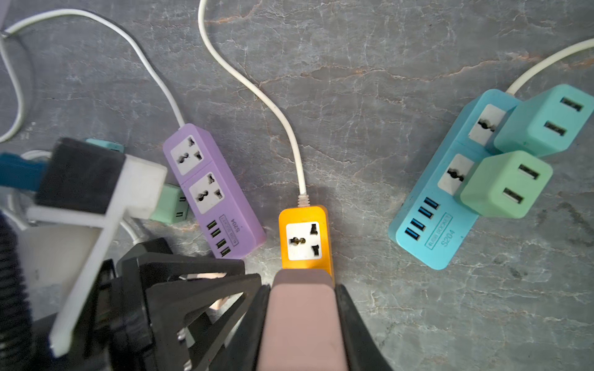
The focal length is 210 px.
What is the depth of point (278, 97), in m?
0.261
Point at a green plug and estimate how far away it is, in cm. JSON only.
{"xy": [504, 183], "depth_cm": 14.1}
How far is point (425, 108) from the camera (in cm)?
22.7
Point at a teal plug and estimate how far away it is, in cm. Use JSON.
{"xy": [543, 118], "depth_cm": 14.1}
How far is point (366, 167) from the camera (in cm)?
23.3
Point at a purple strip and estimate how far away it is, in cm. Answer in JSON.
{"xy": [212, 189], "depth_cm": 23.3}
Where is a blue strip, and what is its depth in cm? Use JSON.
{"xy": [431, 206], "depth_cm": 19.1}
